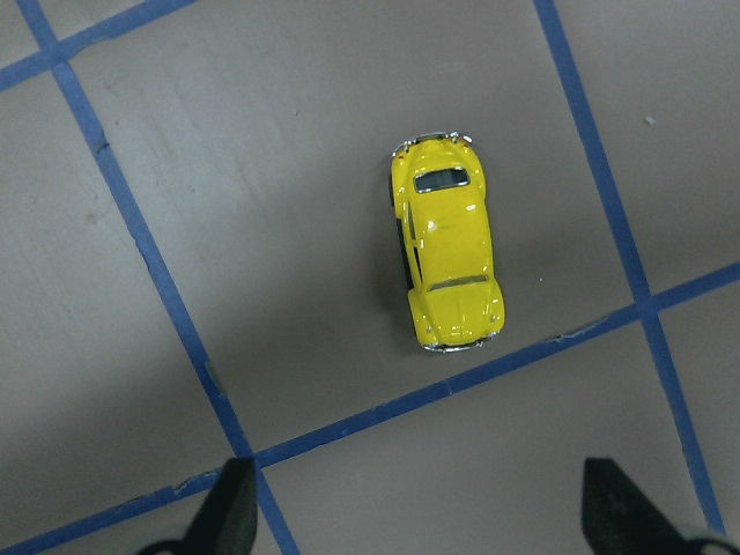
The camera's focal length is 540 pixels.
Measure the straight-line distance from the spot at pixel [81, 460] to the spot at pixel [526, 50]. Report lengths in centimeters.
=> Roughly 33.4 cm.
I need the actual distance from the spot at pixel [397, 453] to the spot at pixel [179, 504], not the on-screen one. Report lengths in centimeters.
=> Roughly 13.1 cm.
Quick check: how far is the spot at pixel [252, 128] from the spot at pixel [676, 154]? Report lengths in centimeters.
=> Roughly 22.5 cm.
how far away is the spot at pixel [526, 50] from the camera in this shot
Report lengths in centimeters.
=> Roughly 27.6 cm.
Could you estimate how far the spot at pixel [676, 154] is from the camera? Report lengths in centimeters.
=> Roughly 28.5 cm.
